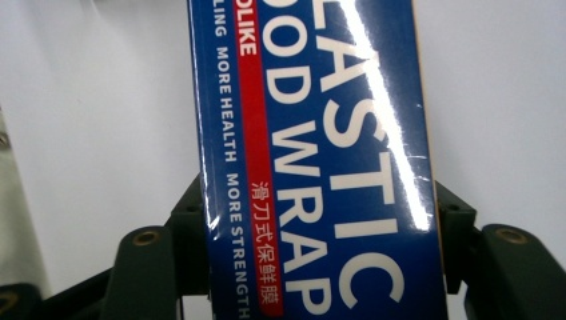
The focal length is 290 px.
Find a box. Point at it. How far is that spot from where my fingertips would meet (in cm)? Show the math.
Where the fingertips would meet: at (305, 176), depth ≈ 11.2 cm
Box: at (321, 210), depth ≈ 6.8 cm
Forward = object depth − fingertip depth = 6.8 − 11.2 = -4.4 cm
Right of the fingertips ≈ 0.0 cm
Down from the fingertips ≈ 0.5 cm
Total distance = √(forward² + right² + down²) = √((-4.4)² + 0.0² + 0.5²) = 4.4 cm
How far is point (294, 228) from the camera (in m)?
0.068
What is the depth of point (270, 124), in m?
0.069
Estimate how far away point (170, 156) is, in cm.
20.2
